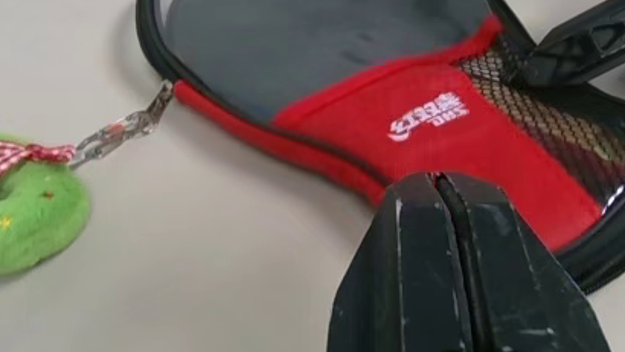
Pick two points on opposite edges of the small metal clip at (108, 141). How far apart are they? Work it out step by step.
Real span ≈ 5.2 cm
Edges: (72, 168), (171, 97)
Apparent span = √((171 − 72)² + (168 − 97)²) = 122 px
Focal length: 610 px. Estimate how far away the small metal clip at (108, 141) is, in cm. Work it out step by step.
Distance from the camera = focal length × real span ÷ apparent span = 610 × 5.2 ÷ 122 = 26.0 cm
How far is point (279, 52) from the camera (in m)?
0.287
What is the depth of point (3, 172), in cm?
22.8
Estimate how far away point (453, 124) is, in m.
0.240
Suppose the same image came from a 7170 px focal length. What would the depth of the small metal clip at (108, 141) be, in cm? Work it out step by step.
Distance from the camera = focal length × real span ÷ apparent span = 7170 × 5.2 ÷ 122 = 305.6 cm
